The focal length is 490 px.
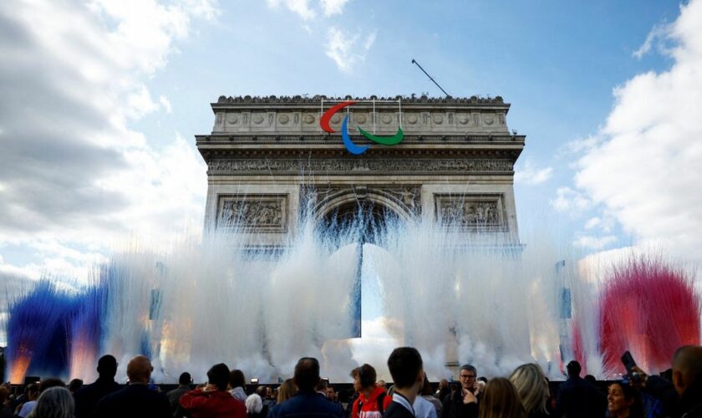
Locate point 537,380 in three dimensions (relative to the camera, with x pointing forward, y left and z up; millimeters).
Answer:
(3191, -1218, -1120)

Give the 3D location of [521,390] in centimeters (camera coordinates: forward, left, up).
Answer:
(318, -111, -118)

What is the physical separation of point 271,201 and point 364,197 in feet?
14.8

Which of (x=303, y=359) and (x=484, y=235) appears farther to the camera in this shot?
(x=484, y=235)

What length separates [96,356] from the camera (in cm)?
2039

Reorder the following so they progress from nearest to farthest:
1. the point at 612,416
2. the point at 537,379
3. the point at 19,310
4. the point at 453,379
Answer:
the point at 537,379
the point at 612,416
the point at 453,379
the point at 19,310

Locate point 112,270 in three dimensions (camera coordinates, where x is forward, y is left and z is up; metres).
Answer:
(20.05, 9.78, -2.52)

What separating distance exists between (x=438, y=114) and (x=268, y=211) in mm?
9949

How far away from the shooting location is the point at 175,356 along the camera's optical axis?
18141 millimetres

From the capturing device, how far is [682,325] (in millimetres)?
18906

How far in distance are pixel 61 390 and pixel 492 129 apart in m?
23.9

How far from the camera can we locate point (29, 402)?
19.2 feet

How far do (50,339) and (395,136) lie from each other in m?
18.6

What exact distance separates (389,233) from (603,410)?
18.3 m

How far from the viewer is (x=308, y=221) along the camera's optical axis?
75.7 feet

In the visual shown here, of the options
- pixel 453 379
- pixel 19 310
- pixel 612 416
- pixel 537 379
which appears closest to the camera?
pixel 537 379

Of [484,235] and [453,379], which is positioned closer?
[453,379]

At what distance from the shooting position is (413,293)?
1955 cm

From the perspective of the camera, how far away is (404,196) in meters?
23.5

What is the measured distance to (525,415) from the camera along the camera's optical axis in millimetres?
2727

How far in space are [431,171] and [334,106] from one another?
603 centimetres

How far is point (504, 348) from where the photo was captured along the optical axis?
61.1 ft

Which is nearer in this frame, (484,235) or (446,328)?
(446,328)
